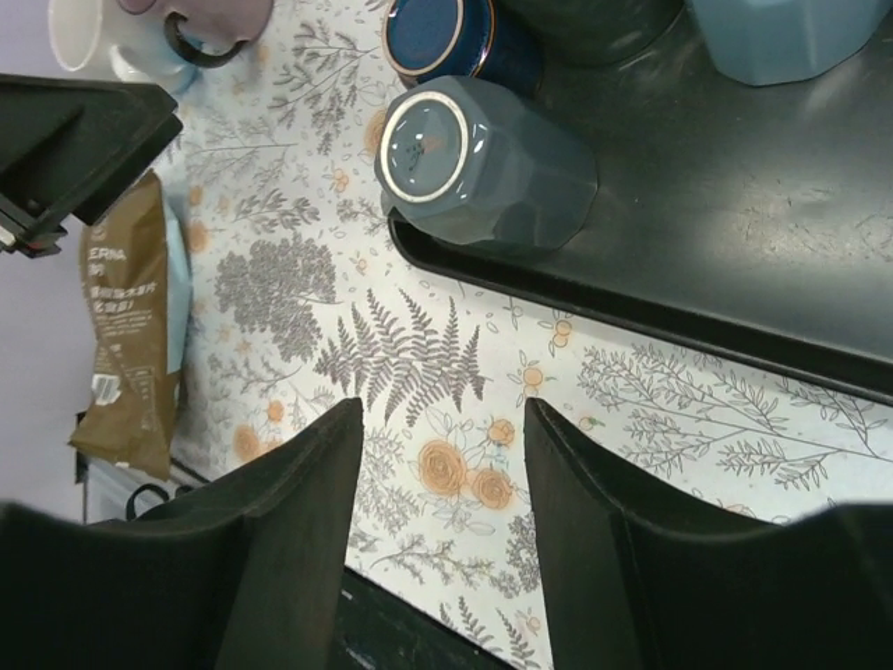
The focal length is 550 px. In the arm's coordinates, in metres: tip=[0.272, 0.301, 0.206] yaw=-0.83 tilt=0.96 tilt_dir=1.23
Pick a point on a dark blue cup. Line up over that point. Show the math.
Dark blue cup: pixel (436, 38)
Where the gripper would land: (636, 357)
Error right in the image ≈ -0.075 m
Error up in the image ≈ 0.159 m
Image right, in the arm's axes = (cos(yaw), sin(yaw)) = (cos(-0.83), sin(-0.83)) = (0.675, -0.738)
Image up, in the arm's axes = (-sin(yaw), cos(yaw)) = (0.738, 0.675)
Move = error right × image right + error up × image up = -0.075 × (0.675, -0.738) + 0.159 × (0.738, 0.675) = (0.067, 0.163) m
New position = tip + move = (0.272, 0.301) + (0.067, 0.163) = (0.339, 0.464) m
Distance to move = √(0.067² + 0.163²) = 0.176 m
Lined up before moving (within 0.02 m)? 0.176 ≥ 0.02, so no
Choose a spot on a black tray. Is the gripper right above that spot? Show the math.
Black tray: pixel (736, 236)
Where the gripper would land: (636, 357)
Error right in the image ≈ 0.049 m
Error up in the image ≈ 0.064 m
Image right, in the arm's axes = (cos(yaw), sin(yaw)) = (cos(-0.83), sin(-0.83)) = (0.675, -0.738)
Image up, in the arm's axes = (-sin(yaw), cos(yaw)) = (0.738, 0.675)
Move = error right × image right + error up × image up = 0.049 × (0.675, -0.738) + 0.064 × (0.738, 0.675) = (0.080, 0.007) m
New position = tip + move = (0.272, 0.301) + (0.080, 0.007) = (0.352, 0.308) m
Distance to move = √(0.080² + 0.007²) = 0.080 m
Lined up (within 0.02 m)? 0.080 ≥ 0.02, so no
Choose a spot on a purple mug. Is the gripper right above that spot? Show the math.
Purple mug: pixel (228, 24)
Where the gripper would land: (636, 357)
Error right in the image ≈ -0.301 m
Error up in the image ≈ 0.248 m
Image right, in the arm's axes = (cos(yaw), sin(yaw)) = (cos(-0.83), sin(-0.83)) = (0.675, -0.738)
Image up, in the arm's axes = (-sin(yaw), cos(yaw)) = (0.738, 0.675)
Move = error right × image right + error up × image up = -0.301 × (0.675, -0.738) + 0.248 × (0.738, 0.675) = (-0.020, 0.390) m
New position = tip + move = (0.272, 0.301) + (-0.020, 0.390) = (0.252, 0.691) m
Distance to move = √((-0.020)² + 0.390²) = 0.391 m
Lined up (within 0.02 m)? 0.391 ≥ 0.02, so no
